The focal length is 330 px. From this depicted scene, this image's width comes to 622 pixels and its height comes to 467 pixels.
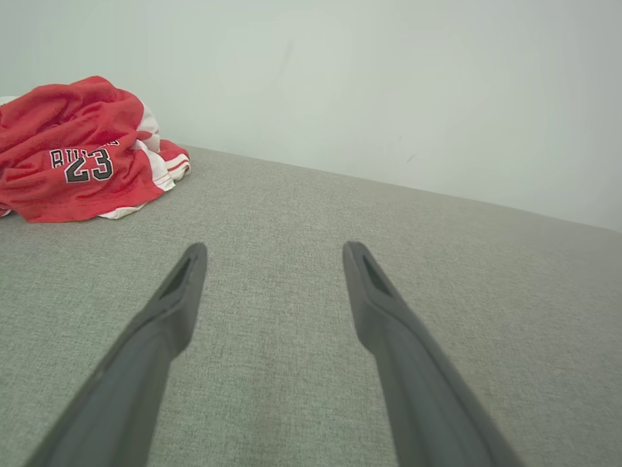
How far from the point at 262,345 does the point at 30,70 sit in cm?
70.3

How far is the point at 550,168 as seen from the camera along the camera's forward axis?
69.5 cm

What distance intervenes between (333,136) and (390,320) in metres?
0.60

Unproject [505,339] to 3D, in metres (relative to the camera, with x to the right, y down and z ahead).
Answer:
(0.152, 0.083, 0.272)

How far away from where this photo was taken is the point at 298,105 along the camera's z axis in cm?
61.2

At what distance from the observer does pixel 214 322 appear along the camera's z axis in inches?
8.59

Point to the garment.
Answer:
[5, 154]

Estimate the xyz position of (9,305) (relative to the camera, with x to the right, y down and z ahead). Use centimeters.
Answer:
(-19.7, 4.7, 19.1)

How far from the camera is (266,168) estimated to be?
0.45m

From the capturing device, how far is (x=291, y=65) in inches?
22.82

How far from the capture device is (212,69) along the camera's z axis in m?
0.57

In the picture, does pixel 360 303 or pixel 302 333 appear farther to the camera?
pixel 302 333

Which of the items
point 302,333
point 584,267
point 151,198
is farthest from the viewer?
point 584,267

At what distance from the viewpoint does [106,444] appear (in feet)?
0.17

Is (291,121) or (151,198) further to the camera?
(291,121)

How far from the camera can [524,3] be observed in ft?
1.82

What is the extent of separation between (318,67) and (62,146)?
440 millimetres

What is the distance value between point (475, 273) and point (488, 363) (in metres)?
0.10
